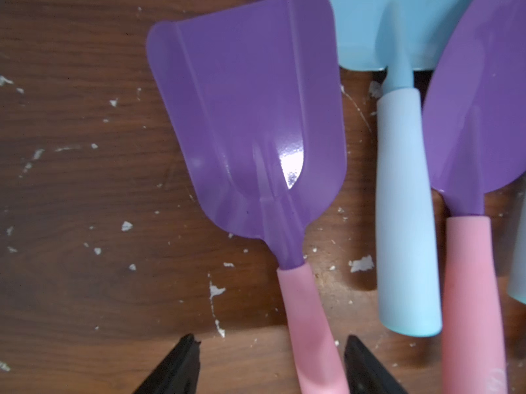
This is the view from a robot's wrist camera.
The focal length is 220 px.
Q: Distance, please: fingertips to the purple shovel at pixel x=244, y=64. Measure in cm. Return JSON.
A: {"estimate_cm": 11.1}
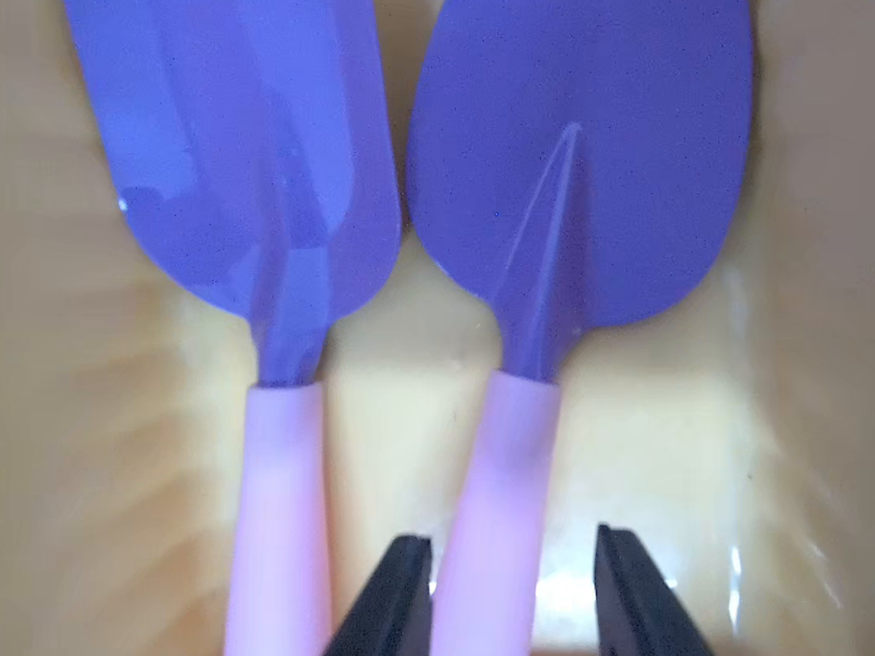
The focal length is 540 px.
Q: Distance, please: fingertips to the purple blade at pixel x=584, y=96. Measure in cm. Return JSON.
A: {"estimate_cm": 8.7}
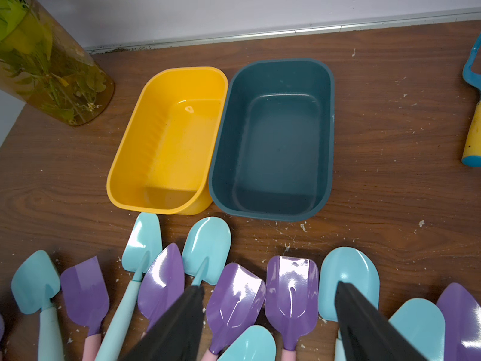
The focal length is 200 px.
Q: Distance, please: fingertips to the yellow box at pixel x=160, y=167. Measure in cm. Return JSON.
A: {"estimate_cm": 36.1}
